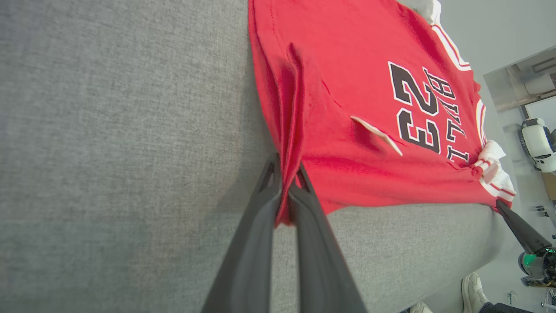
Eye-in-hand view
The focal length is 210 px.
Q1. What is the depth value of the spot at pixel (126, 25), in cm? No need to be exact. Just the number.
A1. 10

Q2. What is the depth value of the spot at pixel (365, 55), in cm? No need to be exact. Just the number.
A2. 20

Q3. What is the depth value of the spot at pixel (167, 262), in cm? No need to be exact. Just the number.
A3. 9

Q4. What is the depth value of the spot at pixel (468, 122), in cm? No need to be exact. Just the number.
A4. 30

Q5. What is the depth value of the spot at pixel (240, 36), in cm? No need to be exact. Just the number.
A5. 13

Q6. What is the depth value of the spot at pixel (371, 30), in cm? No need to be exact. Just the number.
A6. 21

